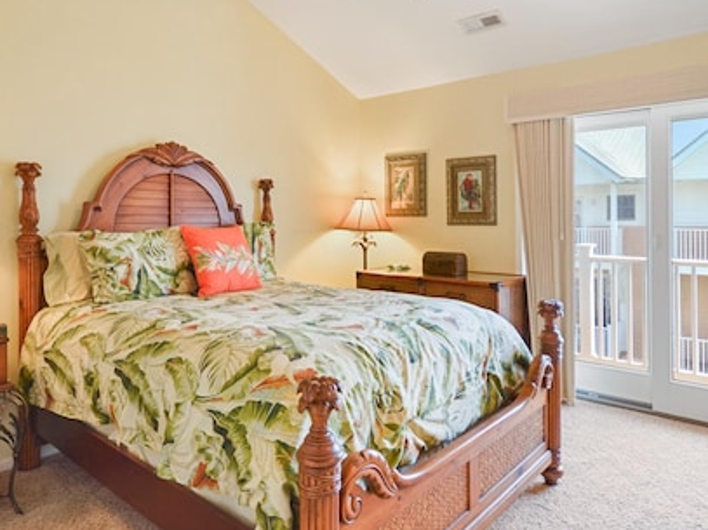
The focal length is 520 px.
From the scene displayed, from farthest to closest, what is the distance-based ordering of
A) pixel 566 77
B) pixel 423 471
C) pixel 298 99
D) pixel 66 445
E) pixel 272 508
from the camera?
pixel 298 99 > pixel 566 77 > pixel 66 445 > pixel 423 471 > pixel 272 508

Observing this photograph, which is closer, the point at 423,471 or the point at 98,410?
the point at 423,471

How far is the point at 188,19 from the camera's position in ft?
11.4

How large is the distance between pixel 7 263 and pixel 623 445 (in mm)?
3493

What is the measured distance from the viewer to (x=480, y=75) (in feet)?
12.6

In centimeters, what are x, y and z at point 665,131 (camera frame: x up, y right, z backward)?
(85, 197, -316)

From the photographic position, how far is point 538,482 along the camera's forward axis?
8.36ft

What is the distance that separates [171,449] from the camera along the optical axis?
1.82 meters

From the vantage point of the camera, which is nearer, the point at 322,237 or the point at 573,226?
the point at 573,226

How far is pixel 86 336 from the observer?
236 cm

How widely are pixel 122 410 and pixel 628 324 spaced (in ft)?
10.6

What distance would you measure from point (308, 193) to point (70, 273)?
1.99m

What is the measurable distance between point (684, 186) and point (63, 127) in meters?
3.73

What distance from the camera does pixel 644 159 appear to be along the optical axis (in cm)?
330

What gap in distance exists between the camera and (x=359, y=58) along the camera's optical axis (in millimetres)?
4141

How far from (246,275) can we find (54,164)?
4.03ft

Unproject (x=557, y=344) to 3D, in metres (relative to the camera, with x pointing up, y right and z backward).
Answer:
(-0.37, 0.96, -2.44)

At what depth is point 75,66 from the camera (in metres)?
3.01

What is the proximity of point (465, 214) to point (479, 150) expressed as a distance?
51 centimetres

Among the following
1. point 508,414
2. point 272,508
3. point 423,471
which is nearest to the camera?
point 272,508

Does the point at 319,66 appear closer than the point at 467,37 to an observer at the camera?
No

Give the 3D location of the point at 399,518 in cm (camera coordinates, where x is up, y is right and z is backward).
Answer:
(-77, 14, -163)

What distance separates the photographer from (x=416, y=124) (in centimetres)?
431
